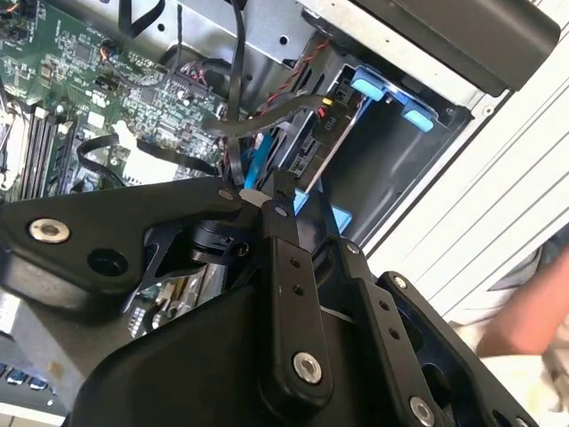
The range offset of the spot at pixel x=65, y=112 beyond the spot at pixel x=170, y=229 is 22.5 cm.
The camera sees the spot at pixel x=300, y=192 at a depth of 20.6 cm.
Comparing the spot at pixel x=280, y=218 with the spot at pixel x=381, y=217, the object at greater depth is the spot at pixel x=381, y=217.
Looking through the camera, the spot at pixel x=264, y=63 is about 30.6 cm away.
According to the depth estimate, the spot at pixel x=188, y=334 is 6.7 cm from the camera.
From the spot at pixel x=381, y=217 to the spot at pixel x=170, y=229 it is 15.4 cm.
